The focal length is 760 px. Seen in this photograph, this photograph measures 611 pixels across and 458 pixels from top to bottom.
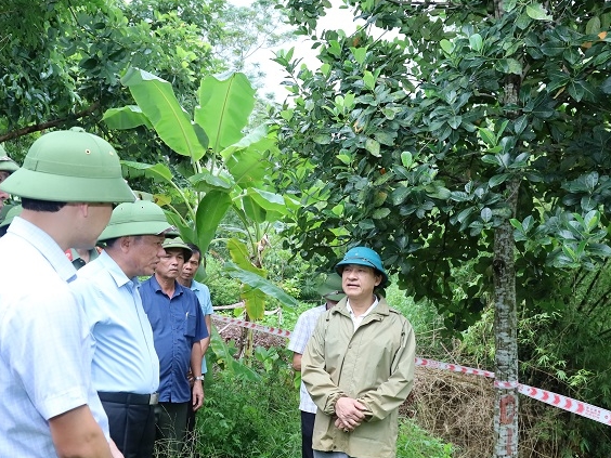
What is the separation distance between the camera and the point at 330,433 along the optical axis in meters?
4.04

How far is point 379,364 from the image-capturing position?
4.03 m

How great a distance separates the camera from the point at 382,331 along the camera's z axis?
13.4ft

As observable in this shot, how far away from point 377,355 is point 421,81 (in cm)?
183

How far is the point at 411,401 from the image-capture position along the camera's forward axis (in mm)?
8447

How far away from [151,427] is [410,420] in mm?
5128

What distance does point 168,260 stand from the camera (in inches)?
193

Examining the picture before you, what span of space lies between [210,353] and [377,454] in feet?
8.87

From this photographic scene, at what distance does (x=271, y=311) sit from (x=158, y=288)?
6.78m

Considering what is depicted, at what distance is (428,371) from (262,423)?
294cm

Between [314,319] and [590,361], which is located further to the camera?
[590,361]

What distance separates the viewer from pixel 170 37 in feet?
28.2

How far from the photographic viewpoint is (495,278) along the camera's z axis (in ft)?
15.2

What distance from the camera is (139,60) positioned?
6.65m

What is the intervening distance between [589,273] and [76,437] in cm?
692

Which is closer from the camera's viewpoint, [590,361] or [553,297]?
[553,297]

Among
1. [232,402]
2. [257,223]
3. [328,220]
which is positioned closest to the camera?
[328,220]

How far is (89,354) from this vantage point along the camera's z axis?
2.07m

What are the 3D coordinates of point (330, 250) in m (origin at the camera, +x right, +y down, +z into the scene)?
(0.17, 0.15, 5.11)

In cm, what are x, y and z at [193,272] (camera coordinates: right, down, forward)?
(-79, 31, 532)

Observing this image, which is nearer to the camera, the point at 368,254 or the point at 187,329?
the point at 368,254

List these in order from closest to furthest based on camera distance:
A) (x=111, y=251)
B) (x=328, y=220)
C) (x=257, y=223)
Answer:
(x=111, y=251) → (x=328, y=220) → (x=257, y=223)

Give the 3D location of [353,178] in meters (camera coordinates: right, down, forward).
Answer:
(0.27, -0.29, 4.30)
